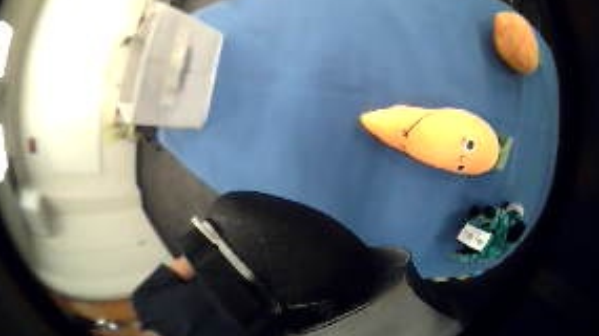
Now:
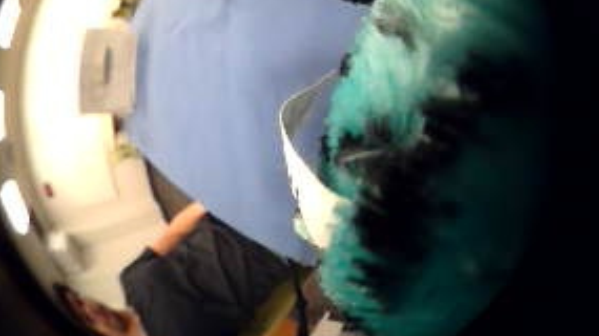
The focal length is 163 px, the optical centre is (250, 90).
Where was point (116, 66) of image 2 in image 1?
[194, 71]
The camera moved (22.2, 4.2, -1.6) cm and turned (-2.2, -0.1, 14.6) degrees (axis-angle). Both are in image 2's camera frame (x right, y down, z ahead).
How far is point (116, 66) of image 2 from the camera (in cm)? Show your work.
Match in image 1: (194, 71)
Lens distortion: too large to triangulate
Depth ≈ 33.7 cm
